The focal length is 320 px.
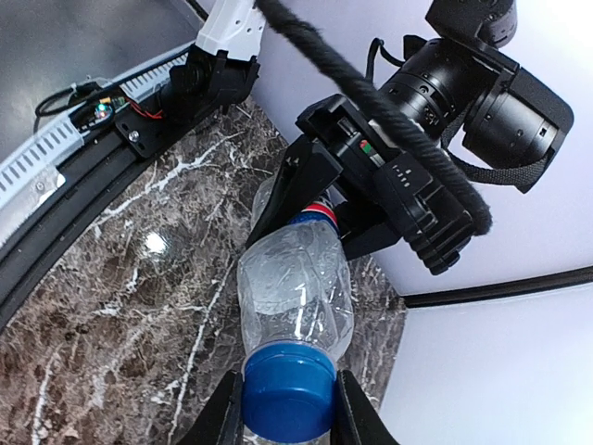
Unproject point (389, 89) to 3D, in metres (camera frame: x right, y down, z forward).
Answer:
(0.065, -0.085, 0.183)

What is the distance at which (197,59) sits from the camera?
318mm

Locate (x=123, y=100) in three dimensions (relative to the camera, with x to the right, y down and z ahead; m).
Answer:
(-0.224, -0.167, 0.372)

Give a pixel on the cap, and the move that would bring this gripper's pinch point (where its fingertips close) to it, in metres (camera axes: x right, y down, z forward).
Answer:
[286,397], offset (-0.001, -0.004, -0.015)

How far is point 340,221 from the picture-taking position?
0.638ft

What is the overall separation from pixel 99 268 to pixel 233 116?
1.081 feet

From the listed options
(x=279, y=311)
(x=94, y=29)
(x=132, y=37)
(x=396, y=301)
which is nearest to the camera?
(x=279, y=311)

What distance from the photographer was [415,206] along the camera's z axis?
103 millimetres

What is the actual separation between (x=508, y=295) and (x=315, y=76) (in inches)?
27.34

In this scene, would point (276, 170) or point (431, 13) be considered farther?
point (276, 170)

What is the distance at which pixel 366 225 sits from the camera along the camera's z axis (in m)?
0.186

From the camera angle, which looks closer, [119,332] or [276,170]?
[119,332]

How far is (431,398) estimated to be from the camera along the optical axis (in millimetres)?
615

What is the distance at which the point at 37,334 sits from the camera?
9.82 inches

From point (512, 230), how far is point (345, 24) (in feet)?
1.750

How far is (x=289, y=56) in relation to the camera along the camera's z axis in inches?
20.29

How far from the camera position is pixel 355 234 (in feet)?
0.620

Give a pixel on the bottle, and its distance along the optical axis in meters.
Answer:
(296, 283), 0.126 meters

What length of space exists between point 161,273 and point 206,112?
0.245m
